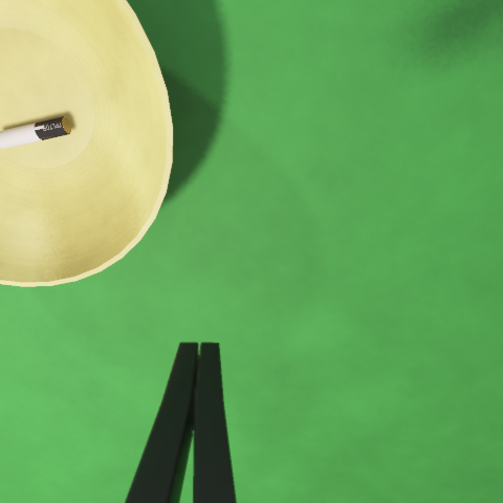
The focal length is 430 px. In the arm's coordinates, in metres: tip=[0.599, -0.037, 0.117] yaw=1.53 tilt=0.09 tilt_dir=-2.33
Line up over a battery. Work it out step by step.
Battery: pixel (33, 132)
Spot straight below the gripper: (240, 168)
Offset right in the image ≈ -0.123 m
Offset up in the image ≈ 0.020 m
Image right, in the arm's axes = (cos(yaw), sin(yaw)) = (cos(1.53), sin(1.53)) = (0.041, 0.999)
Image up, in the arm's axes = (-sin(yaw), cos(yaw)) = (-0.999, 0.041)
Move = offset right × image right + offset up × image up = -0.123 × (0.041, 0.999) + 0.020 × (-0.999, 0.041) = (-0.025, -0.122) m
Target = tip + move = (0.599, -0.037) + (-0.025, -0.122) = (0.574, -0.159) m
Length of the move = √((-0.025)² + (-0.122)²) = 0.125 m
Lined up before the move (within 0.02 m)? 0.125 ≥ 0.02, so no
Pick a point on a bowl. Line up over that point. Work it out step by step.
Bowl: pixel (49, 182)
Spot straight below the gripper: (240, 168)
Offset right in the image ≈ -0.124 m
Offset up in the image ≈ -0.014 m
Image right, in the arm's axes = (cos(yaw), sin(yaw)) = (cos(1.53), sin(1.53)) = (0.041, 0.999)
Image up, in the arm's axes = (-sin(yaw), cos(yaw)) = (-0.999, 0.041)
Move = offset right × image right + offset up × image up = -0.124 × (0.041, 0.999) + (-0.014) × (-0.999, 0.041) = (0.009, -0.124) m
Target = tip + move = (0.599, -0.037) + (0.009, -0.124) = (0.608, -0.161) m
Length of the move = √(0.009² + (-0.124)²) = 0.124 m
Lined up before the move (within 0.02 m)? 0.124 ≥ 0.02, so no
